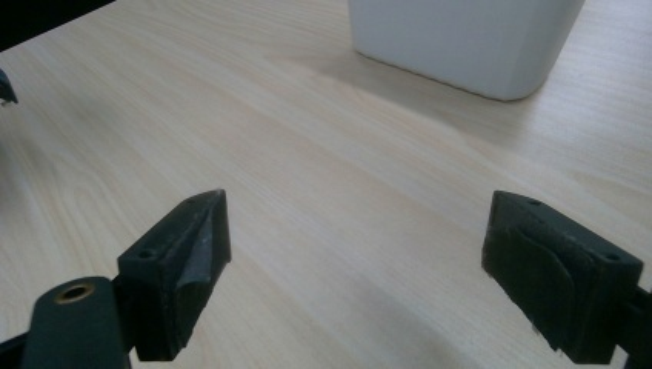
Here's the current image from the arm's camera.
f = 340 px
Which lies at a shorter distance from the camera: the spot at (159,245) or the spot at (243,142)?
The spot at (159,245).

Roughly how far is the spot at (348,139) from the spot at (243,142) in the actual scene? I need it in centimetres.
7.1 centimeters.

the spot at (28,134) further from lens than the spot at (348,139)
Yes.

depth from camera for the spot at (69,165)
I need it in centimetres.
23.9 centimeters.

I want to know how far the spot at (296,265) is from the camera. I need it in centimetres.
16.8 centimeters.

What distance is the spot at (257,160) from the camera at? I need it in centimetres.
21.6 centimeters.

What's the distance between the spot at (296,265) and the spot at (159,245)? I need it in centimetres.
10.6 centimeters.

